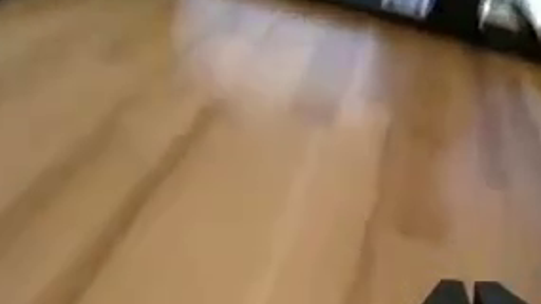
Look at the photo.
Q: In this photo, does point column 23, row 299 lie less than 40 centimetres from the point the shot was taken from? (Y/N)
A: Y
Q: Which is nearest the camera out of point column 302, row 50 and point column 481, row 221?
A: Point column 481, row 221 is closer.
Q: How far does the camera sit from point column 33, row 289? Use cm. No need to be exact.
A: About 28 centimetres.
